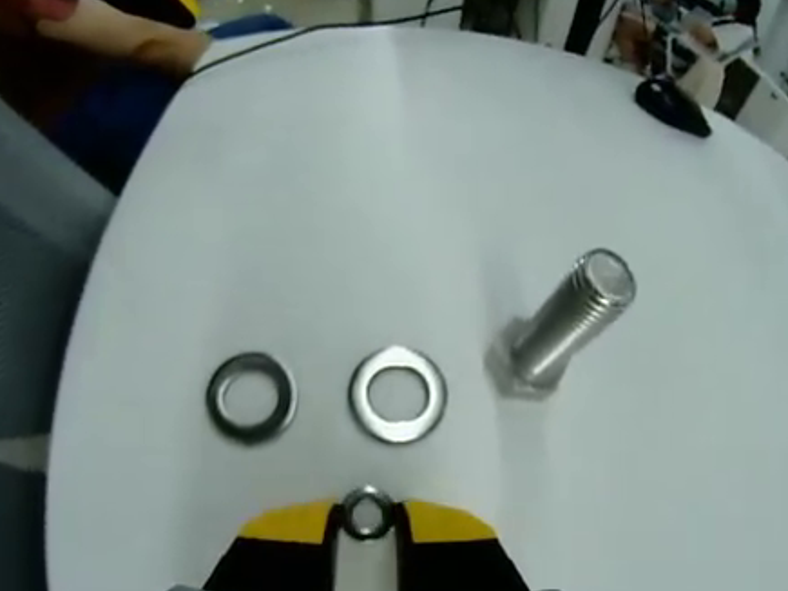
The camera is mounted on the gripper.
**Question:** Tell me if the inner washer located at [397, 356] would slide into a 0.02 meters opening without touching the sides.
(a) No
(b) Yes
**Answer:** a

